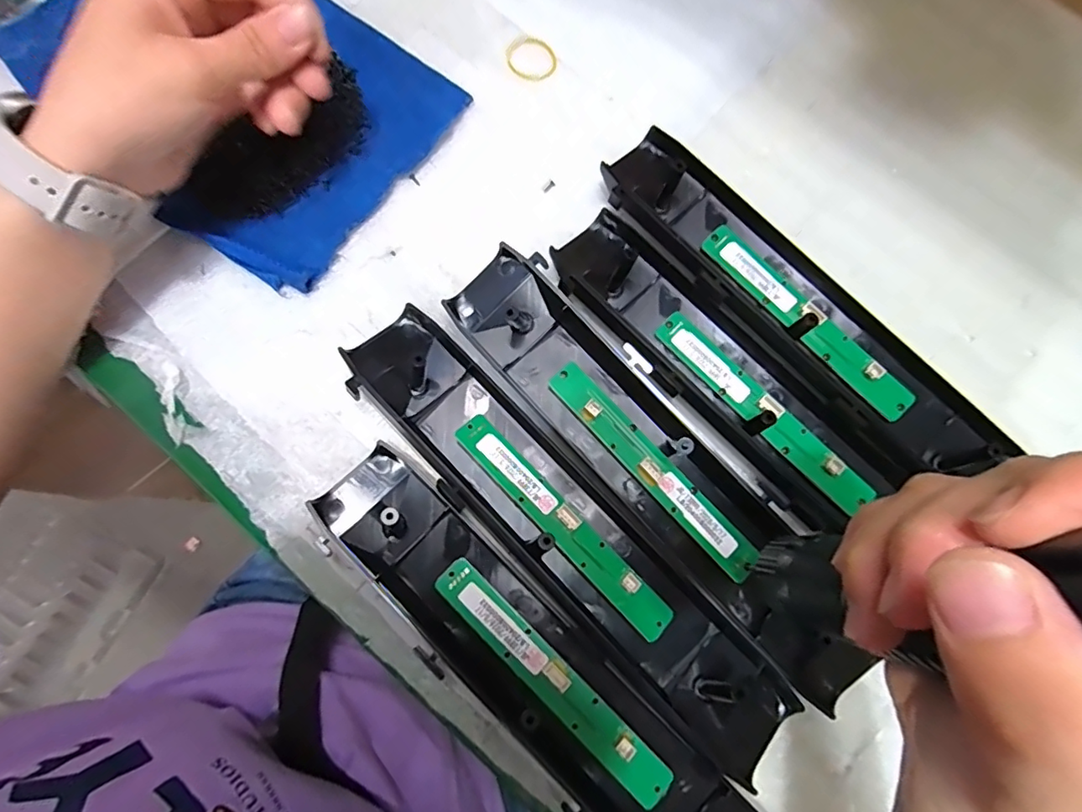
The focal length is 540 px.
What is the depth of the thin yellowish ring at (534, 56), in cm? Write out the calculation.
Opposite edges: (505, 58), (557, 58)
True size ≈ 3.2 cm
Apparent size = 557 - 505 = 52 px
Depth = focal length · true size / apparent size = 540 · 3.2 / 52 = 33.2 cm
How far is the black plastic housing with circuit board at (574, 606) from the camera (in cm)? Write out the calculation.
Opposite edges: (339, 349), (753, 772)
True size ≈ 28.9 cm
Apparent size = √((753 - 339)² + (772 - 349)²) = 592 px
Depth = focal length · true size / apparent size = 540 · 28.9 / 592 = 26.4 cm
